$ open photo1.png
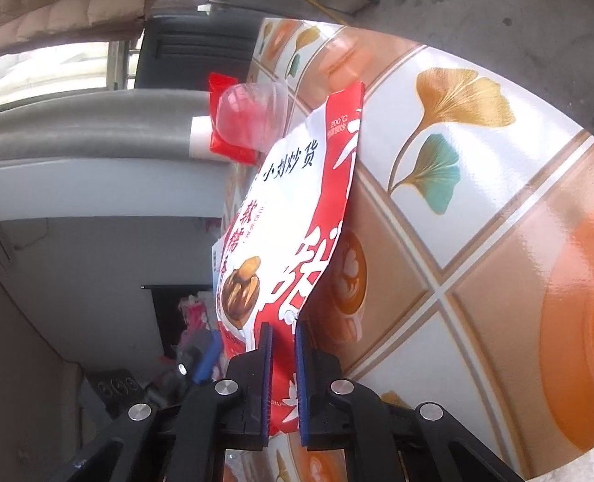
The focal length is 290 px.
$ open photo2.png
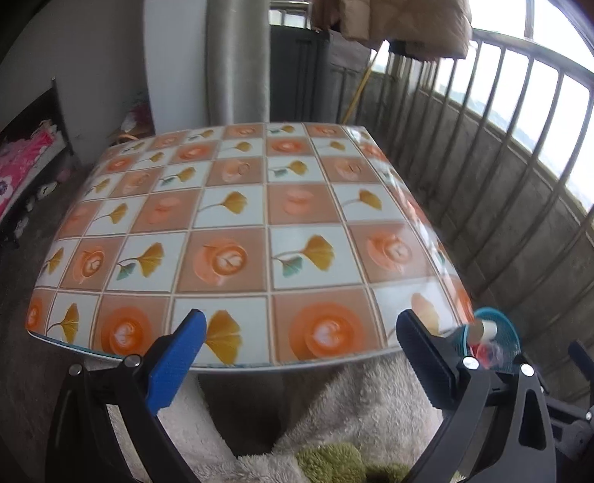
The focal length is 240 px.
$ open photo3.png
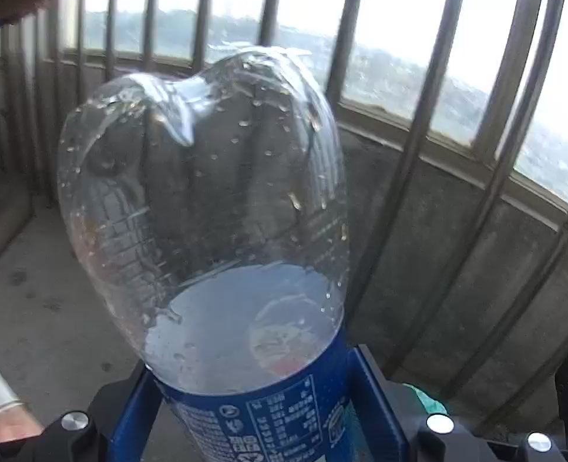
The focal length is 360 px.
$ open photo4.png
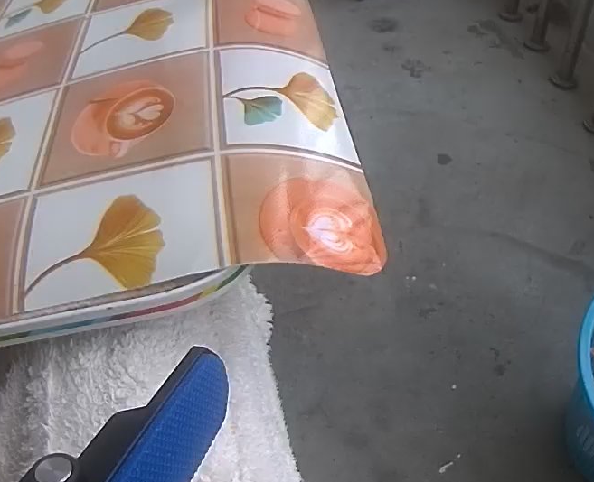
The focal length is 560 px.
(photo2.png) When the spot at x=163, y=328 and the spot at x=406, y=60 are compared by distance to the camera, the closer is the spot at x=163, y=328.
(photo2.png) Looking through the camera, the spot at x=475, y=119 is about 71 centimetres away.
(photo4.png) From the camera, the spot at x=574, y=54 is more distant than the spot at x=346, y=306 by 21 centimetres.
